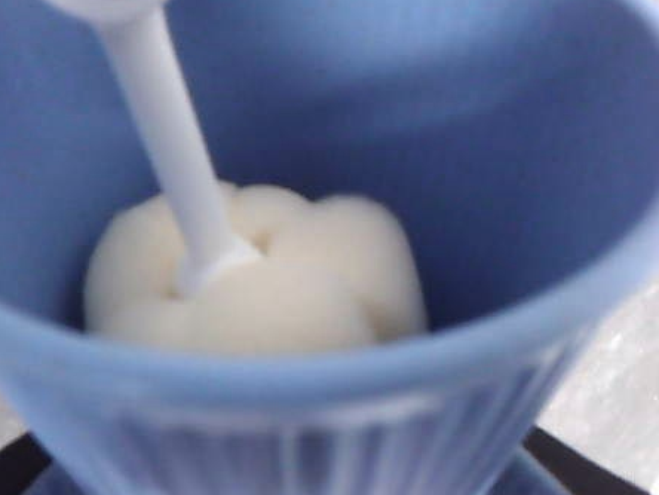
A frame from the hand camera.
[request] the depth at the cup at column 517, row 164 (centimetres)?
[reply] roughly 9.7 cm
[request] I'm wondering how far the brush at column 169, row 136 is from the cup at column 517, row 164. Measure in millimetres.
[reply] roughly 48 mm
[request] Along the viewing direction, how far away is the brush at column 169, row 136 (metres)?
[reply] roughly 0.085 m
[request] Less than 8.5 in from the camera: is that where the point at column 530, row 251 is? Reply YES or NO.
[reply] YES
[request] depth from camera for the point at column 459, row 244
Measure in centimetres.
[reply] roughly 11.3 cm
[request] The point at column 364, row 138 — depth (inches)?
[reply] roughly 4.5 in
